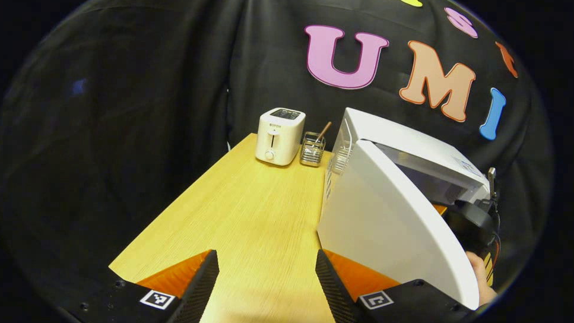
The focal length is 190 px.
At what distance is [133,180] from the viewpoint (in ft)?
1.337

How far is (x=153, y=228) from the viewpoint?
0.272 m

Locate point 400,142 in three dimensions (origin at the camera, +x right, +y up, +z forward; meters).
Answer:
(0.203, 0.040, 0.295)

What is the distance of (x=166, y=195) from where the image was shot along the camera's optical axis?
55.7 centimetres

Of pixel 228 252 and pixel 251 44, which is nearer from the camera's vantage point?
pixel 228 252

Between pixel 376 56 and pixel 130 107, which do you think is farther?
pixel 376 56

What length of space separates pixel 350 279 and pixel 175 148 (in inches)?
25.36

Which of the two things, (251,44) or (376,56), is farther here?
(251,44)

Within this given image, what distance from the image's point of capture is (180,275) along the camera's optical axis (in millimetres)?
84

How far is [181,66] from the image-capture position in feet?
1.519

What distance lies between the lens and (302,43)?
61.6 cm

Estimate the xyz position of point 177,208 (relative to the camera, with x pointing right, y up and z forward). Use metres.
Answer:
(-0.225, -0.110, 0.335)

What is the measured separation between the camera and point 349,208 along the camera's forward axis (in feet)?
0.870

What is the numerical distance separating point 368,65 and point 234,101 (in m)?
0.563

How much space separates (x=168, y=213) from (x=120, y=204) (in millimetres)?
231

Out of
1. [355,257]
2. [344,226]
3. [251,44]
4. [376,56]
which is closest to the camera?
[355,257]

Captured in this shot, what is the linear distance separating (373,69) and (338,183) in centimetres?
55.7

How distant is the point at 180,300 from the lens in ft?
0.189

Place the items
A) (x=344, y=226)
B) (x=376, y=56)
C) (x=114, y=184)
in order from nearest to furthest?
(x=344, y=226)
(x=114, y=184)
(x=376, y=56)

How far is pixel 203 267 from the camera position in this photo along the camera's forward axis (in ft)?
0.328

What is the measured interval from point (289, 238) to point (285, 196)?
136 millimetres

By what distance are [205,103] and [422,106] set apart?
832 mm

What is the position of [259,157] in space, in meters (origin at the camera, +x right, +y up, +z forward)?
(-0.084, 0.014, 0.581)
